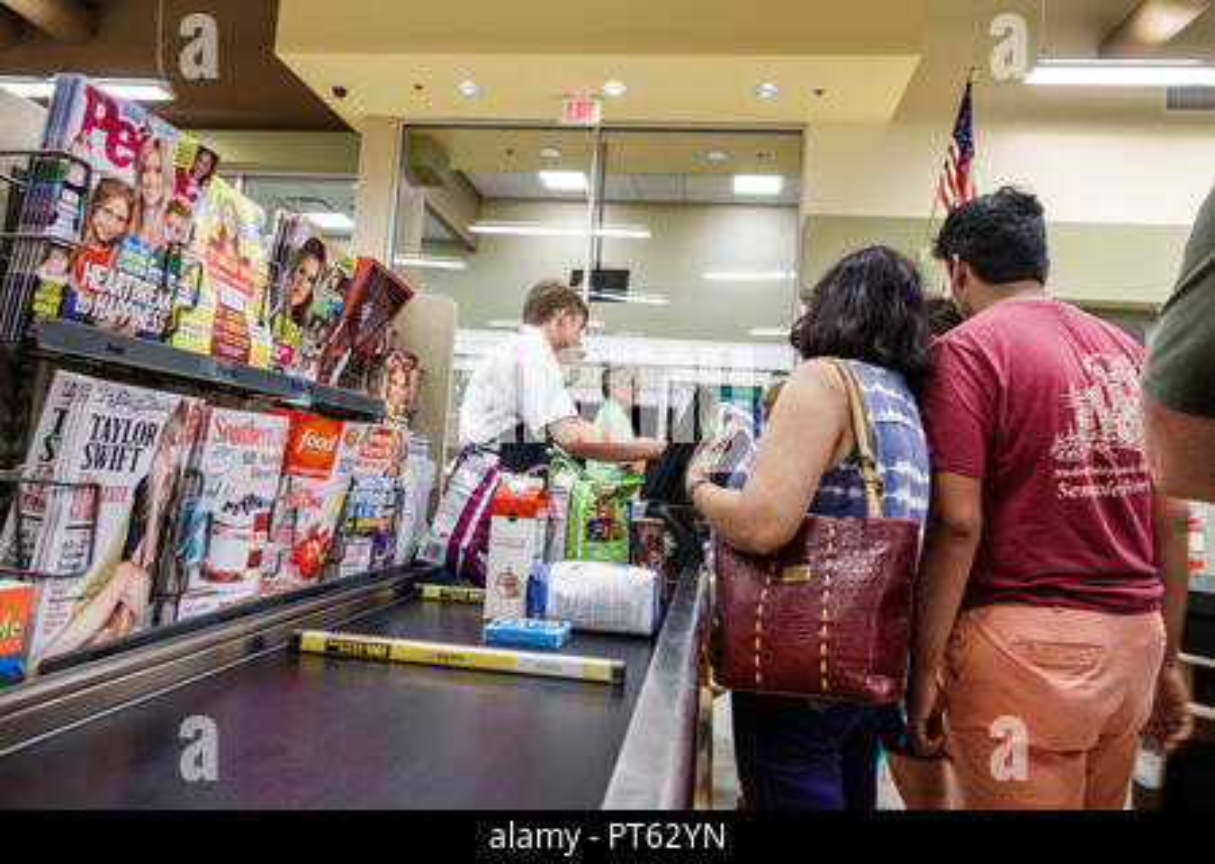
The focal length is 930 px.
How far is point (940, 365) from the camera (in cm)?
158.8
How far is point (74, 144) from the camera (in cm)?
109.6
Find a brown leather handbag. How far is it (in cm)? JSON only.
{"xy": [822, 598], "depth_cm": 137.2}
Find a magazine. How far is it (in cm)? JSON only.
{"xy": [228, 511], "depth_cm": 133.7}
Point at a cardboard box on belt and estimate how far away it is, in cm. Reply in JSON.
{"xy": [514, 544], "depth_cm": 162.4}
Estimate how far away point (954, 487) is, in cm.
151.7
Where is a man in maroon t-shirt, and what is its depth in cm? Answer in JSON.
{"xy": [1040, 541], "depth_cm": 152.1}
